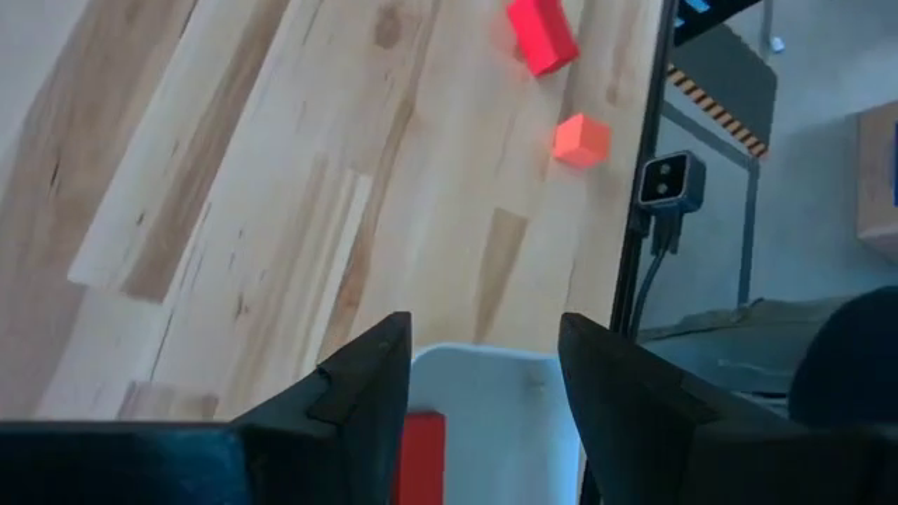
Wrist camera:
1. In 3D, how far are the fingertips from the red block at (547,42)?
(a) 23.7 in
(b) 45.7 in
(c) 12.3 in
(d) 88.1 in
(c)
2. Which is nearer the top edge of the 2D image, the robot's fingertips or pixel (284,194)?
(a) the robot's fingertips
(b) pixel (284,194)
(b)
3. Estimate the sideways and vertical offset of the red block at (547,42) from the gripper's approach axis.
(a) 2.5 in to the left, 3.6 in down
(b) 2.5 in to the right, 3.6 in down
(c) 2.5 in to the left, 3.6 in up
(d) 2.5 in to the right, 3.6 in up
(d)
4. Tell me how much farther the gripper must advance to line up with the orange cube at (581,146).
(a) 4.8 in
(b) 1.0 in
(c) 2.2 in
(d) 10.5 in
(d)
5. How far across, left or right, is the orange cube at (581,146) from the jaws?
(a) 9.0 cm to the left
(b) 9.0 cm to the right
(b)
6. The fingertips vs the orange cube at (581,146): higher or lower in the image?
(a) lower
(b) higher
(a)
